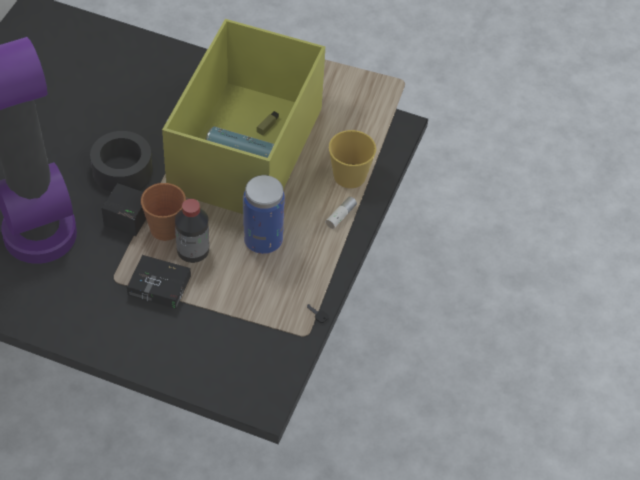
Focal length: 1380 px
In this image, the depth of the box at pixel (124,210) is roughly 2.5 m.
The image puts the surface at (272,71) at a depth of 2.7 m.
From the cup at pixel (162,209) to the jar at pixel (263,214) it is 0.2 m.
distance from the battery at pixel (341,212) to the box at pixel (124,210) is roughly 0.4 m
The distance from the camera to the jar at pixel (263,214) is 2.4 m.
